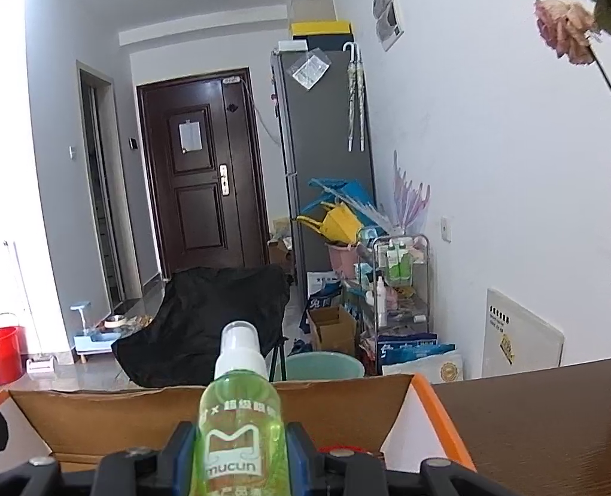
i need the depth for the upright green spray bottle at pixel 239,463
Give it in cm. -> ~11.0 centimetres
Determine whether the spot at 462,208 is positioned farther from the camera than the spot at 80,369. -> no
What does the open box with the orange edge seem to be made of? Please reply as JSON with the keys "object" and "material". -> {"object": "open box with orange edge", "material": "cardboard"}
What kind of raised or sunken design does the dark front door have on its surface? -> The door has framed rectangular panels set into its surface.
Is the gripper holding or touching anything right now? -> Yes, it appears to be gripping a clear green bottle with a white top between its black jaws.
